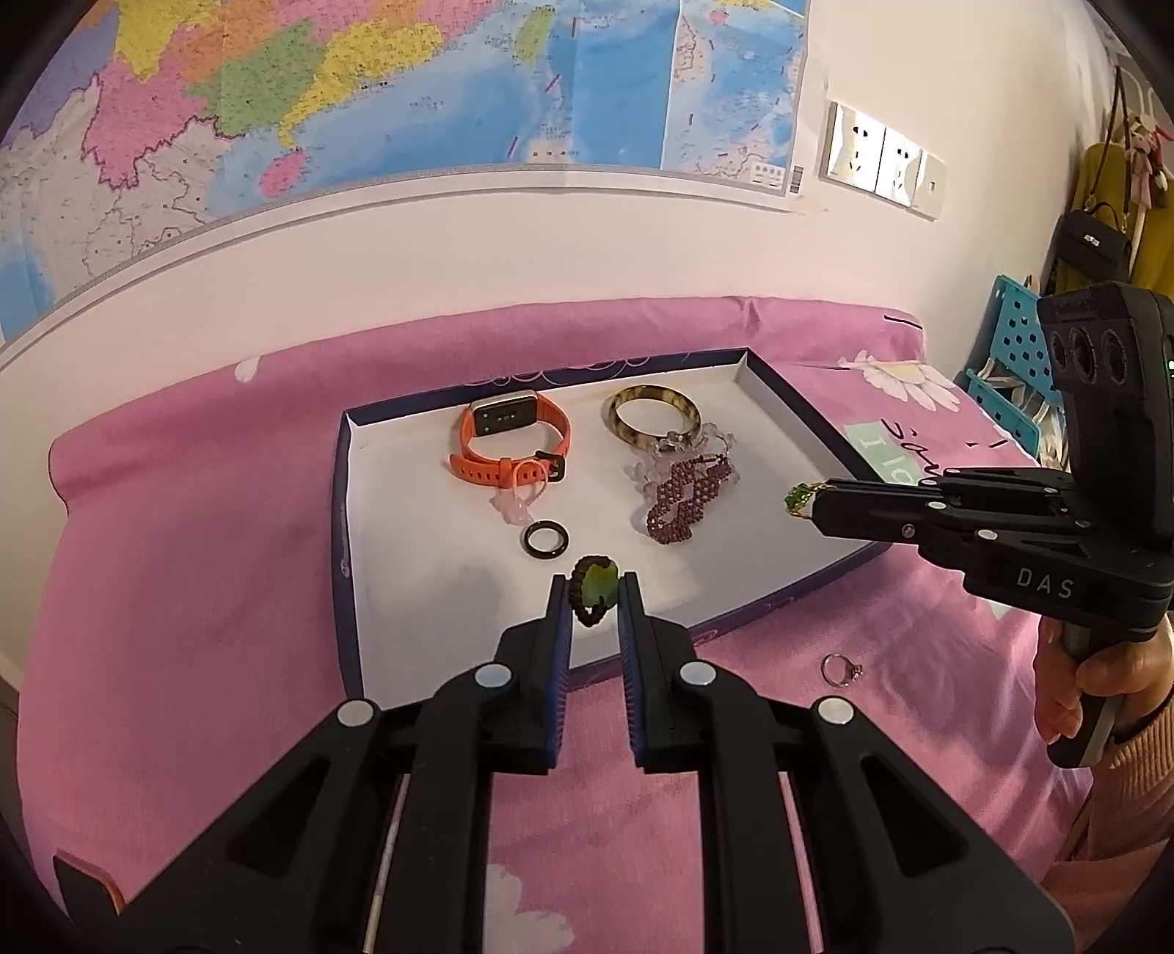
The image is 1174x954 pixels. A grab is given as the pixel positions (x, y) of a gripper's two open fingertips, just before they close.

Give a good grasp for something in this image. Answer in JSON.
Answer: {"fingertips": [[440, 474], [578, 432]]}

